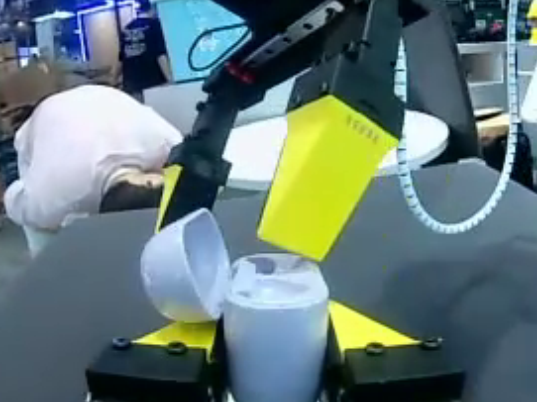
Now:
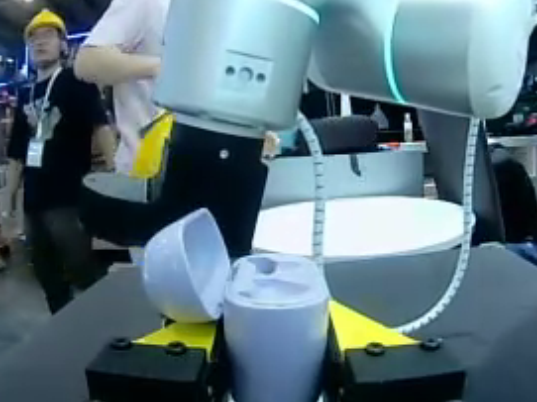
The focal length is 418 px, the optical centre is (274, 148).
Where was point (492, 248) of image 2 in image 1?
[471, 165]
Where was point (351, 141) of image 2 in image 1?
hidden
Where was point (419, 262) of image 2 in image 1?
[393, 185]
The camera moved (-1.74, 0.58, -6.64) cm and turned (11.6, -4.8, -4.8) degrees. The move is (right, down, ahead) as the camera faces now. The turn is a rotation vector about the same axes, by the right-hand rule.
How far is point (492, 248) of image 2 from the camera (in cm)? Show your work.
Same point in image 1: (471, 165)
Lens distortion: too large to triangulate
Estimated depth ≈ 65.3 cm
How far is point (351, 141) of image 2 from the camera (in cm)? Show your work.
Same point in image 1: hidden, so can't triangulate
Estimated depth ≈ 143.7 cm
